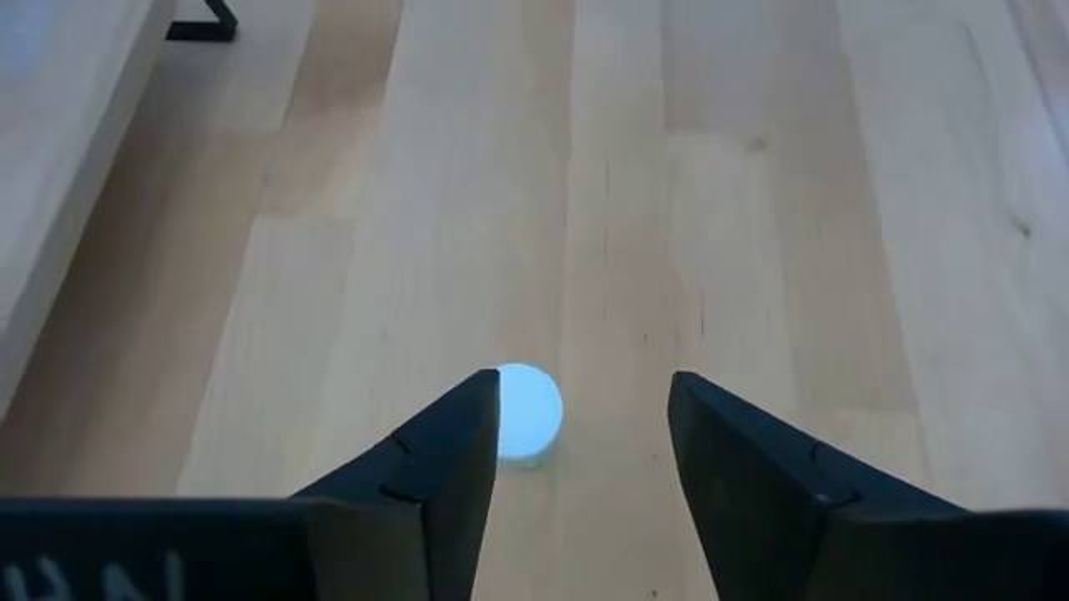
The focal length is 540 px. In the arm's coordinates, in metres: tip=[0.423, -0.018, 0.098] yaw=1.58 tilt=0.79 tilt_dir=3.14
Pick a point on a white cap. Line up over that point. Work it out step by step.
White cap: pixel (531, 408)
Going straight down, the gripper lands at: (564, 474)
Offset right in the picture ≈ -0.012 m
Offset up in the picture ≈ 0.009 m
Picture right, in the arm's axes = (cos(yaw), sin(yaw)) = (cos(1.58), sin(1.58)) = (-0.009, 1.000)
Picture up, in the arm's axes = (-sin(yaw), cos(yaw)) = (-1.000, -0.009)
Move = offset right × picture right + offset up × picture up = -0.012 × (-0.009, 1.000) + 0.009 × (-1.000, -0.009) = (-0.009, -0.012) m
Goal = tip + move = (0.423, -0.018) + (-0.009, -0.012) = (0.414, -0.030) m
Distance to move = √((-0.009)² + (-0.012)²) = 0.015 m
Lined up already (within 0.02 m)? 0.015 < 0.02, so yes
